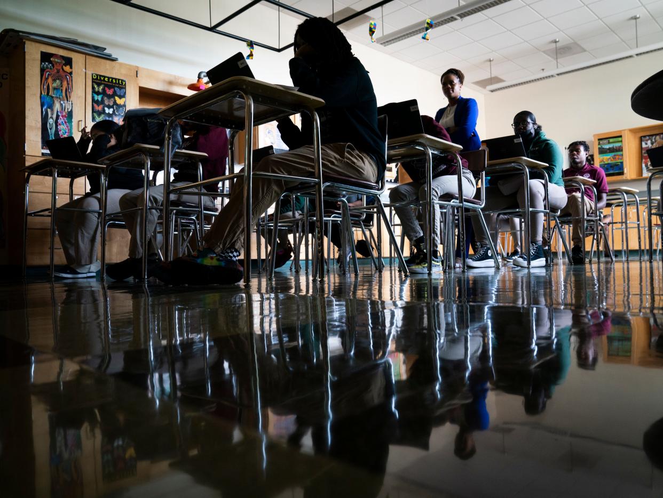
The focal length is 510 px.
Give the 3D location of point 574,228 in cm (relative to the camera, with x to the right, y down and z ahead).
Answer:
(239, -20, 502)

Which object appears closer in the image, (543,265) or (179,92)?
(543,265)

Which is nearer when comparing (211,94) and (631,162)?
(211,94)

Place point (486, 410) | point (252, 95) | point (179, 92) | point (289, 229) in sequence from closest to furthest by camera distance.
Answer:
1. point (486, 410)
2. point (252, 95)
3. point (289, 229)
4. point (179, 92)

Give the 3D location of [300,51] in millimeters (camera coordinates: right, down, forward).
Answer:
(-137, -867, 2232)

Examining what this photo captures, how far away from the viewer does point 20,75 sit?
495cm

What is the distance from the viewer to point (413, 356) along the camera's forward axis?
390mm

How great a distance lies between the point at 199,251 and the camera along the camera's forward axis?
1.79 metres

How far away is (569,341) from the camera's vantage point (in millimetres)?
437

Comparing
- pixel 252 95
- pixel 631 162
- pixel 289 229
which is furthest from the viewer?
pixel 631 162

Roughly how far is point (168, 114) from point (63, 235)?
2291 mm

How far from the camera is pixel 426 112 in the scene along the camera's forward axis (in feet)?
33.2

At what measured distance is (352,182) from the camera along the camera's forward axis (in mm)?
2189

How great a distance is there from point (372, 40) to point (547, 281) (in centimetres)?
591

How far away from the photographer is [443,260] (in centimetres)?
378

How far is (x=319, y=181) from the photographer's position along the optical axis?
1.97m

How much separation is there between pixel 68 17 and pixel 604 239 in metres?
5.99

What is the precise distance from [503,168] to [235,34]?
473 cm

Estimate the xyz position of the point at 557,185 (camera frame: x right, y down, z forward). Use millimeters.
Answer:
(1746, -488, 3934)

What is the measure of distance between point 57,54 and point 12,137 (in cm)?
94

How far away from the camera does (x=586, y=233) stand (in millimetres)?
6180

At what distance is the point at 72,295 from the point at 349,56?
1481mm

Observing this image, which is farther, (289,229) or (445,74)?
(289,229)
